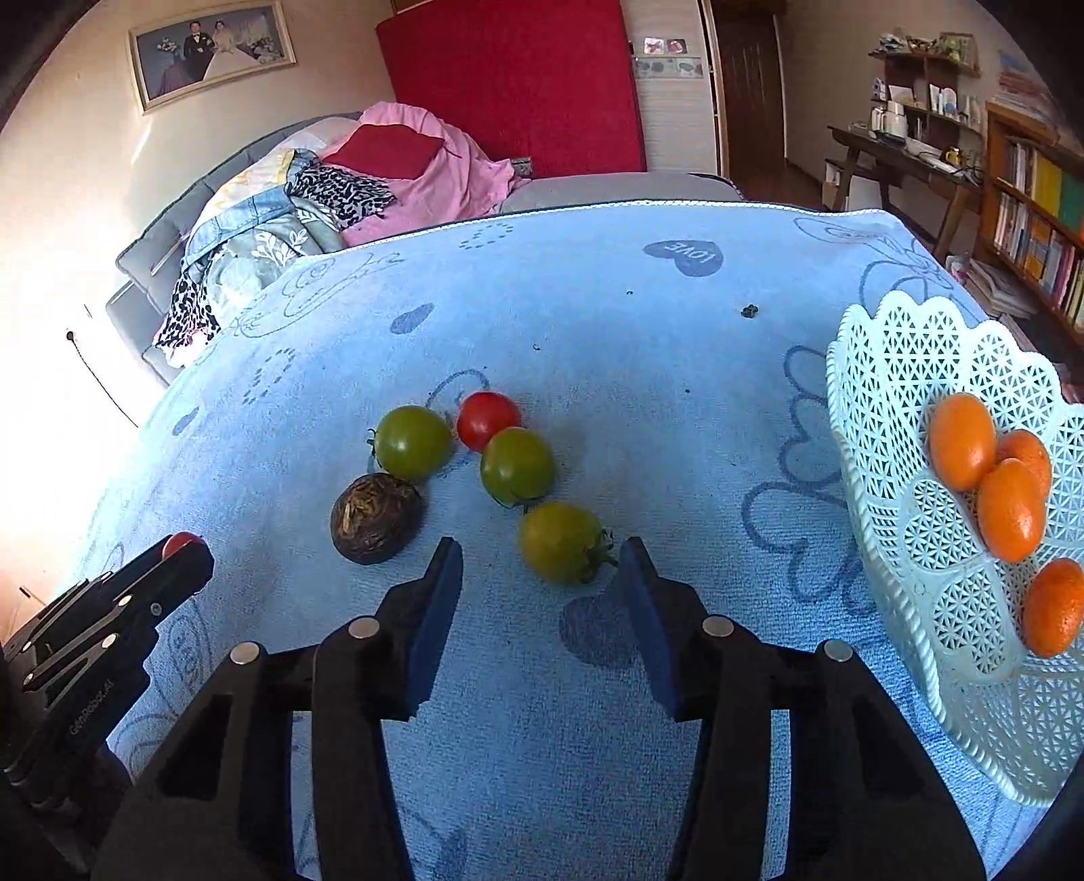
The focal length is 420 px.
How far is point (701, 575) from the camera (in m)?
0.133
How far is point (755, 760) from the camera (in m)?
0.042
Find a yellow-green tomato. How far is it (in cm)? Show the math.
Pixel: (561, 541)
Edge pixels: (529, 509), (595, 574)
Apparent size = √((595 - 529)² + (574 - 509)²) = 93 px
True size ≈ 3.1 cm
Depth = focal length × true size / apparent size = 420 × 3.1 / 93 = 14.0 cm
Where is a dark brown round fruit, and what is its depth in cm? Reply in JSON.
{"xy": [374, 517], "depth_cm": 15.2}
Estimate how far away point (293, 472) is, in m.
0.207
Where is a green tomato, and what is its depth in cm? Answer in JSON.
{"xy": [517, 466], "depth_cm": 15.4}
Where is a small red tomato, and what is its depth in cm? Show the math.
Pixel: (486, 419)
Edge pixels: (457, 436), (511, 400)
Apparent size = √((511 - 457)² + (436 - 400)²) = 65 px
True size ≈ 2.8 cm
Depth = focal length × true size / apparent size = 420 × 2.8 / 65 = 18.1 cm
